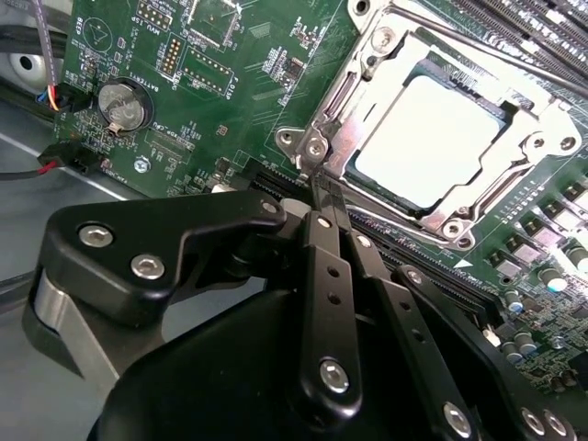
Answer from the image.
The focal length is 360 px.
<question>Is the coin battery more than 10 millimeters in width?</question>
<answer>yep</answer>
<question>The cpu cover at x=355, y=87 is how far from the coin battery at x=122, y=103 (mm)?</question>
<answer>The coin battery and the cpu cover sit about 95 millimeters from each other.</answer>
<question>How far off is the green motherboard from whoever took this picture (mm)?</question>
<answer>Measured from the camera, the green motherboard is 149 millimeters away.</answer>
